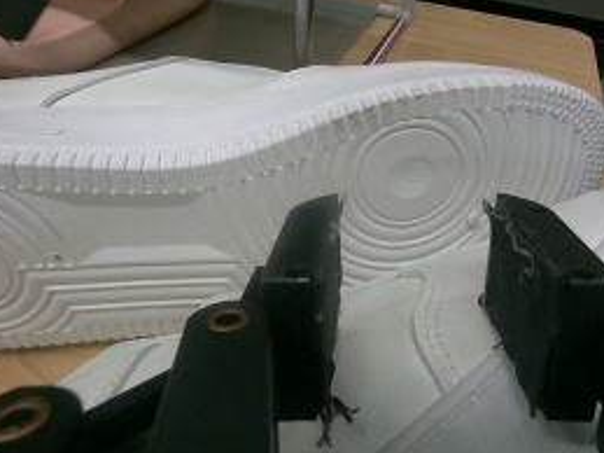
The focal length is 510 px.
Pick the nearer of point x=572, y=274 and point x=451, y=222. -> Point x=572, y=274.
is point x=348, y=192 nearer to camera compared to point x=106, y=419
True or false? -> False.
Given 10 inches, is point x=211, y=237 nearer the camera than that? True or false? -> True.
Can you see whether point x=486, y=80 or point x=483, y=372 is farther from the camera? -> Point x=486, y=80.
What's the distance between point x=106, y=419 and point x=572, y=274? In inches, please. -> 2.6 inches.
